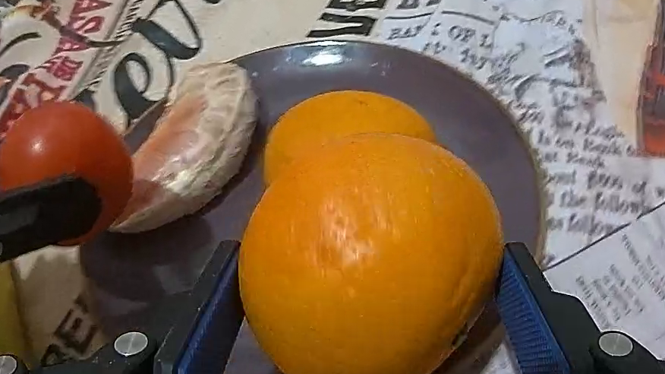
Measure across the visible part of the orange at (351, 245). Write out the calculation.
Actual span ~ 5.9 cm
Edges: (249, 219), (495, 284)
Span in the image = sqrt((495 - 249)**2 + (284 - 219)**2) = 254 px
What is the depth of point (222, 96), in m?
0.207
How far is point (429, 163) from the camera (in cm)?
10.4
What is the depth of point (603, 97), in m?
0.203
